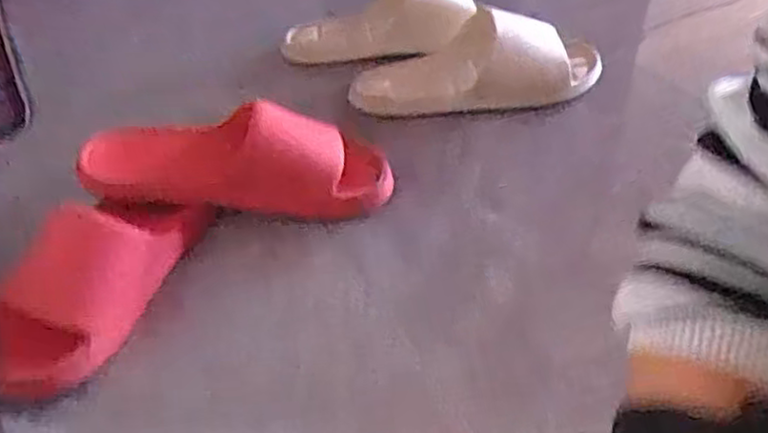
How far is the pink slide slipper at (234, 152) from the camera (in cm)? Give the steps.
Edge pixels: (80, 150), (394, 180)
Actual size across the view ≈ 28.7 cm
Size in pixels = sqrt((394 - 80)^2 + (180 - 150)^2) = 315 px
Focal length ≈ 680 px
Distance = focal length * actual size / size in pixels = 680 * 28.7 / 315 = 62.0 cm
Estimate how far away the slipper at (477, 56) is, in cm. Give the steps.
Edge pixels: (351, 82), (602, 64)
Actual size across the view ≈ 27.5 cm
Size in pixels = sqrt((602 - 351)^2 + (82 - 64)^2) = 252 px
Distance = focal length * actual size / size in pixels = 680 * 27.5 / 252 = 74.2 cm
